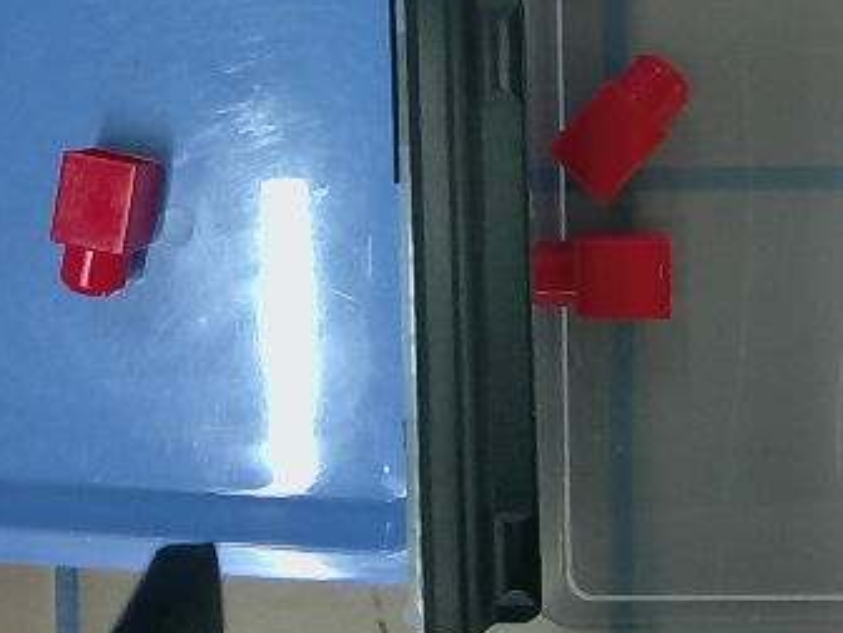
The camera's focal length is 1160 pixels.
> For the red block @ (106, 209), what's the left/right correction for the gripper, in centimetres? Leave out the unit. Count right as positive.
-16.2
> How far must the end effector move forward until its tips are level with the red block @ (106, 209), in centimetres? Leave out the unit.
30.0
